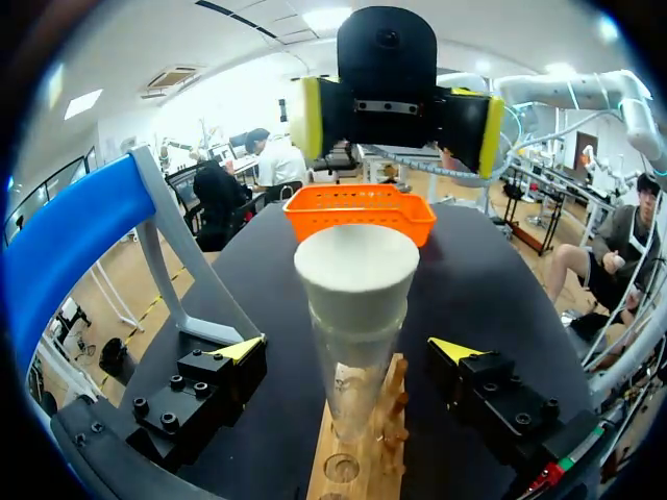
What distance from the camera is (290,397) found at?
21.0 centimetres

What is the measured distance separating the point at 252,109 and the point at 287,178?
11.296 feet

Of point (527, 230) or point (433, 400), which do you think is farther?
point (527, 230)

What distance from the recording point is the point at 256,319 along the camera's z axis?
12.15 inches

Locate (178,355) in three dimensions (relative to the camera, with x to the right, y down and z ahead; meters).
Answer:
(-0.250, 0.144, 0.242)

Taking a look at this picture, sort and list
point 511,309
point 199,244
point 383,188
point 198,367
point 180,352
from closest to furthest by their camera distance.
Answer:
point 198,367 < point 180,352 < point 511,309 < point 383,188 < point 199,244

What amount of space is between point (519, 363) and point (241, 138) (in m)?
5.87

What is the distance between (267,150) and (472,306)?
1660mm

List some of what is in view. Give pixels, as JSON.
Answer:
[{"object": "clear glass test tube", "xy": [352, 380]}, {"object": "cream conical stopper", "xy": [356, 274]}]

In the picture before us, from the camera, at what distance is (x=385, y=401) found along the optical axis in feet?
0.62

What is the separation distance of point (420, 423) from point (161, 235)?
3.73m

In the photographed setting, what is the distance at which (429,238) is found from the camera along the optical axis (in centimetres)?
46.3

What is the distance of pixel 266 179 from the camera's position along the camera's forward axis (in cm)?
148.7

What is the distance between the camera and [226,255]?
45.6cm

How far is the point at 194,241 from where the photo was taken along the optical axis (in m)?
0.18

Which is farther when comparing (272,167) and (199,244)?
(272,167)

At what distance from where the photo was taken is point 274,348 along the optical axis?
26.7cm

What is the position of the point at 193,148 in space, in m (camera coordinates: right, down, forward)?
(-1.732, -1.290, 1.864)
